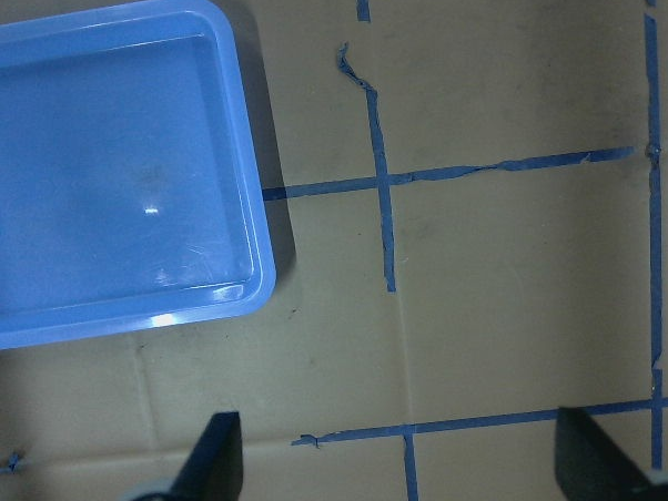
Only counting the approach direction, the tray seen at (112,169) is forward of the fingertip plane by 304 millimetres.
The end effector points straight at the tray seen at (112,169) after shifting 228 millimetres to the left and 83 millimetres up.
